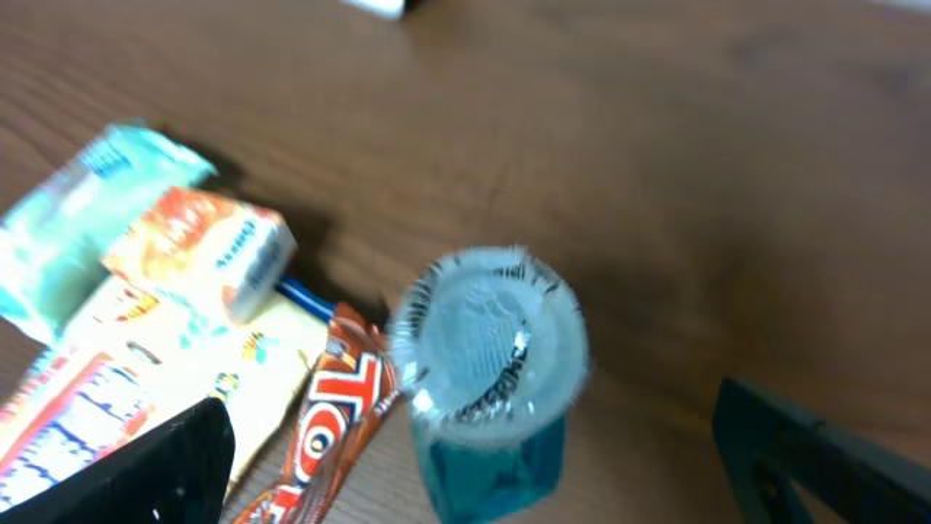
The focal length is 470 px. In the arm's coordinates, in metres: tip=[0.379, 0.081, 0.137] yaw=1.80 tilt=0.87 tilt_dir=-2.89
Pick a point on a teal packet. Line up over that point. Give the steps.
Teal packet: at (63, 224)
Going straight down, the gripper lands at: (468, 460)
Error right in the picture ≈ -0.208 m
Error up in the picture ≈ 0.108 m
Picture right, in the arm's axes = (cos(yaw), sin(yaw)) = (cos(1.80), sin(1.80)) = (-0.227, 0.974)
Picture up, in the arm's axes = (-sin(yaw), cos(yaw)) = (-0.974, -0.227)
Move = error right × picture right + error up × picture up = -0.208 × (-0.227, 0.974) + 0.108 × (-0.974, -0.227) = (-0.058, -0.227) m
Goal = tip + move = (0.379, 0.081) + (-0.058, -0.227) = (0.321, -0.146) m
Length of the move = √((-0.058)² + (-0.227)²) = 0.234 m
Lined up to begin with (within 0.02 m)? 0.234 ≥ 0.02, so no
